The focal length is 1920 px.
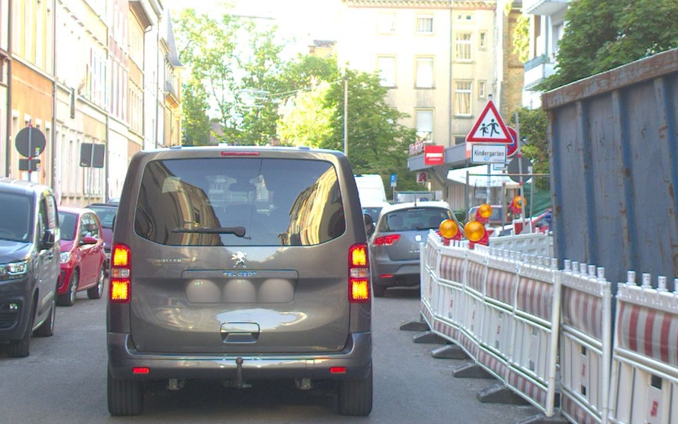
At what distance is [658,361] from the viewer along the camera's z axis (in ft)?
33.9

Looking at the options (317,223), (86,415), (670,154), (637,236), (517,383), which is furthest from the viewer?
(517,383)

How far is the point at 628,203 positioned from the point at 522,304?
4123 millimetres

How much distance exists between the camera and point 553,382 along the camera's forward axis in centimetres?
1355

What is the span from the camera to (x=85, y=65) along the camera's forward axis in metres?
61.5

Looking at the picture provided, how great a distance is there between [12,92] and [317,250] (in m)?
32.9

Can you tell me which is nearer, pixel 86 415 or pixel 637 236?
pixel 637 236

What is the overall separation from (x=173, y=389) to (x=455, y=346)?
8.34 metres

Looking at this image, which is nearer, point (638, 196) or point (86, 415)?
point (638, 196)

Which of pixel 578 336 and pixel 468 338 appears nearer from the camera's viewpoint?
pixel 578 336

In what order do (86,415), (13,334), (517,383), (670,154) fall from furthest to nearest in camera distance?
(13,334), (517,383), (86,415), (670,154)

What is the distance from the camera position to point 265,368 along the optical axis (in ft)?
40.4

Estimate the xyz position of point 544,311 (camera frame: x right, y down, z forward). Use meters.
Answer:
(1.54, 0.74, 14.42)

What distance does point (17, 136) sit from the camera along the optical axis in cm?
4575

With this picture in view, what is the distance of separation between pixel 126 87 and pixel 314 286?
215ft

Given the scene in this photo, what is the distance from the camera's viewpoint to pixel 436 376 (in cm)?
1710

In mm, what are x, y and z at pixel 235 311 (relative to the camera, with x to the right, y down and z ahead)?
(-673, 648, 12528)

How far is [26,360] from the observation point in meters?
18.7

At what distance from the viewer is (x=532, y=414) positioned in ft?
46.9

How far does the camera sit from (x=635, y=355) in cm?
1088

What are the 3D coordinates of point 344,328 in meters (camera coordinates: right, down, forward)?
(0.03, 0.76, 12.55)

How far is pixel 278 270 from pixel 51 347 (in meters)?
8.44

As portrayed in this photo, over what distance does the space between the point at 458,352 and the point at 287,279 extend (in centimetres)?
701
